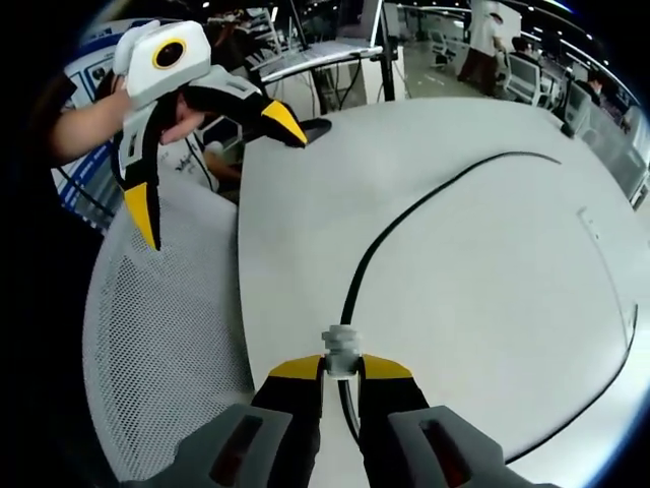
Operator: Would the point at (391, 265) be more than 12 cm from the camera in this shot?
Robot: yes
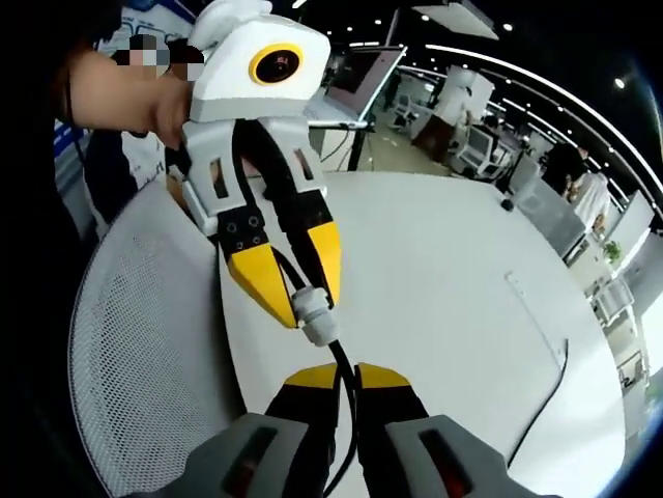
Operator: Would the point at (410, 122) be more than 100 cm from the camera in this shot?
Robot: yes
